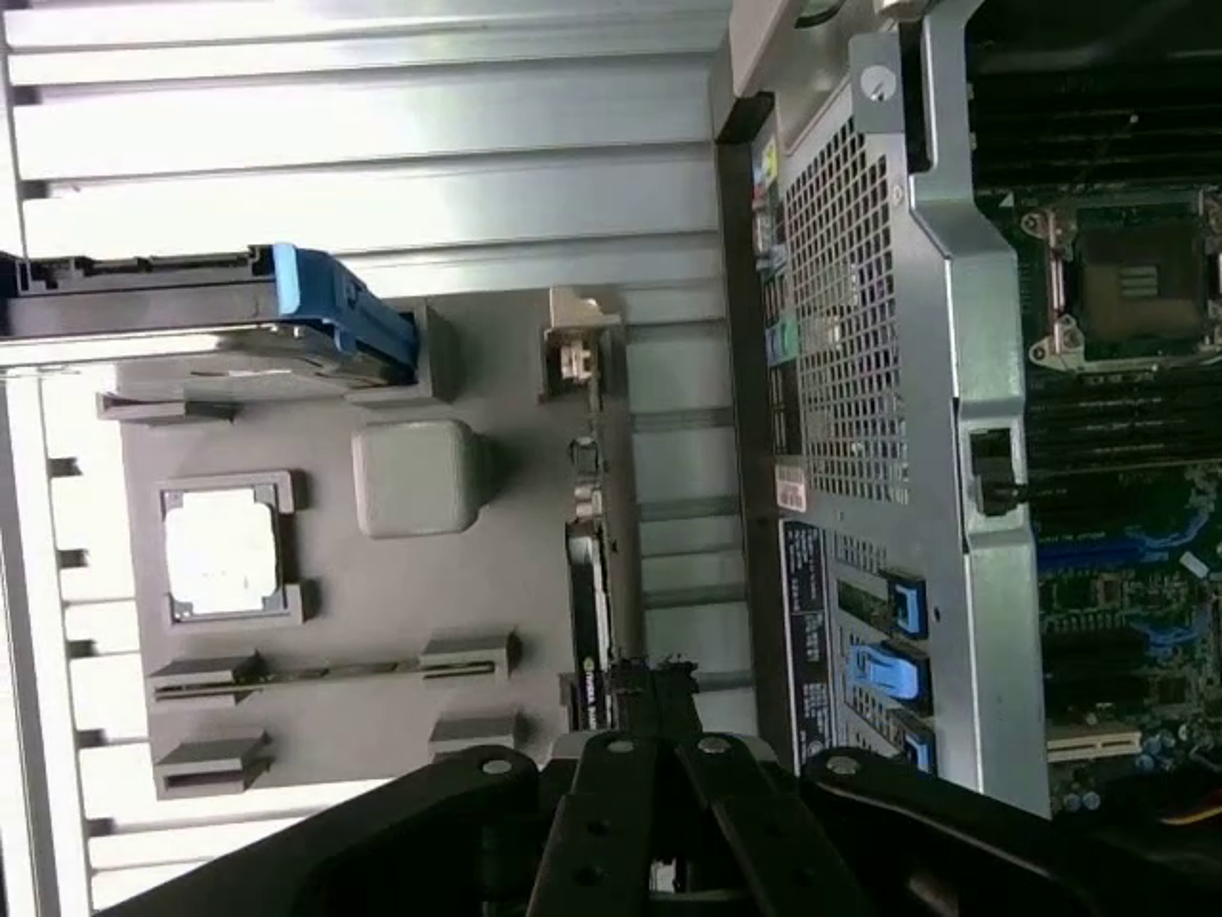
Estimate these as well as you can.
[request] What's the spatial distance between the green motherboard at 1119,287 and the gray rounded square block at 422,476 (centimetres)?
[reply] 30.9 cm
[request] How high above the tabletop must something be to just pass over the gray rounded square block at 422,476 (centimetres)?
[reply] 14.5 cm
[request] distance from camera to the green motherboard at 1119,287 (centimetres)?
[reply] 32.1 cm
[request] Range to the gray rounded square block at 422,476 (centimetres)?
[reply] 18.5 cm
